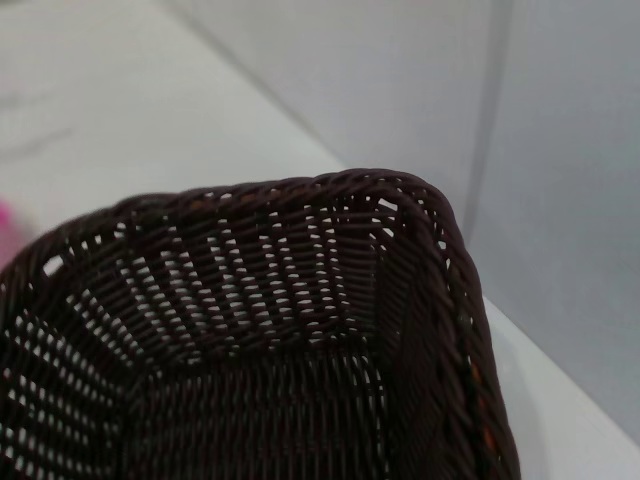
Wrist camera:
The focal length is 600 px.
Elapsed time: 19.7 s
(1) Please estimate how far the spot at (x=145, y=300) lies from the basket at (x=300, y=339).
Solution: approximately 95 mm
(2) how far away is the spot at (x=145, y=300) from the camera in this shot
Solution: approximately 339 mm
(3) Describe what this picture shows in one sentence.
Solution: A dark brown woven basket sits on a white surface beside a pale grey wall or panel, with a blurry pink shape at the left edge.
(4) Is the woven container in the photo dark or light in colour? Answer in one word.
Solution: Dark
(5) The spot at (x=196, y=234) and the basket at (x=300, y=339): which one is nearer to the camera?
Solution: the spot at (x=196, y=234)
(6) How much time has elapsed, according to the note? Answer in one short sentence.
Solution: The elapsed time is 19.7 s.
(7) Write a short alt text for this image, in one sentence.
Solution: Close-up of an empty-looking dark brown woven basket on a white surface.
